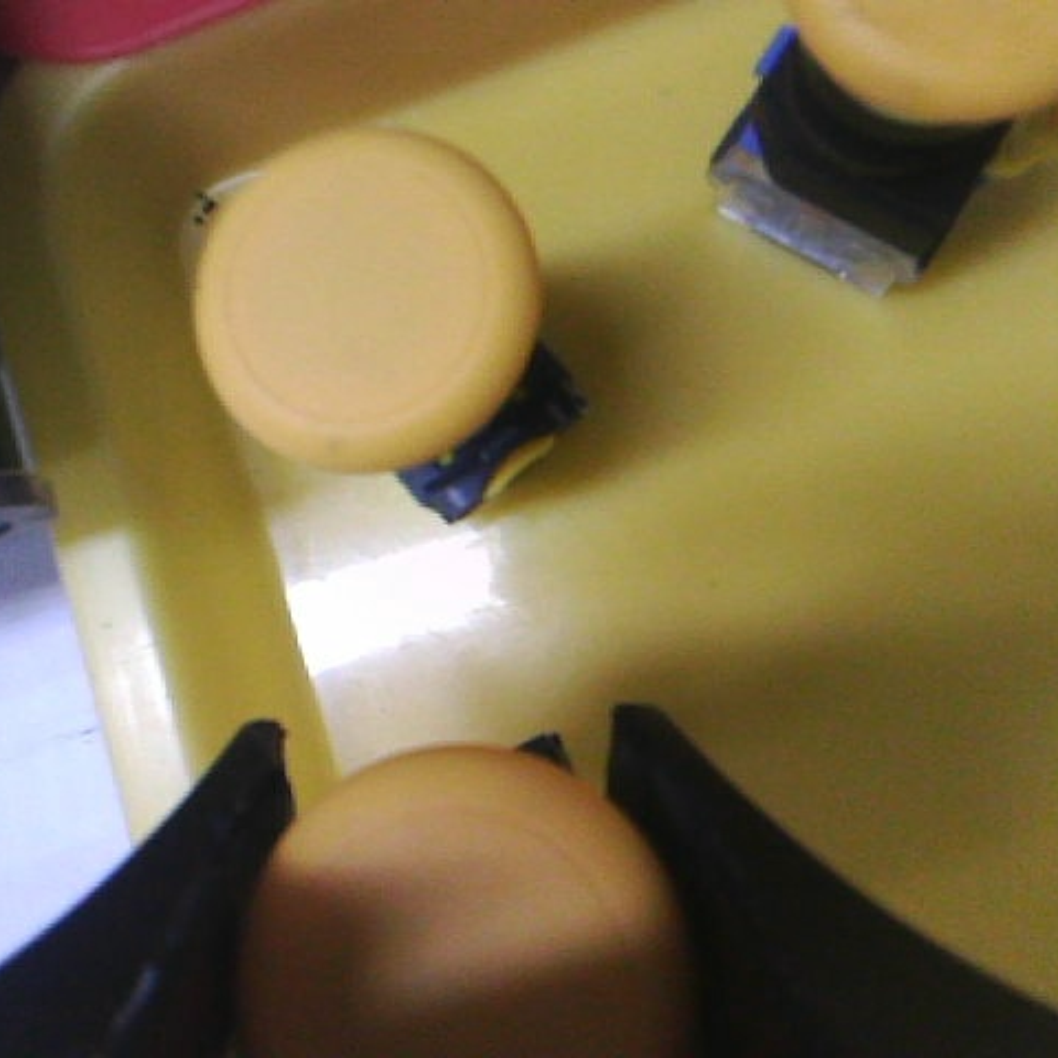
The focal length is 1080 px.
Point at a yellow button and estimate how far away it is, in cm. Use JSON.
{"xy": [366, 281], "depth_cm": 11.6}
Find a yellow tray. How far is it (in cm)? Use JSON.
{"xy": [840, 523], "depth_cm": 18.0}
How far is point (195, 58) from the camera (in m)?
0.17
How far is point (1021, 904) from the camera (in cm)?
17.0
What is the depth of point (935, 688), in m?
0.17
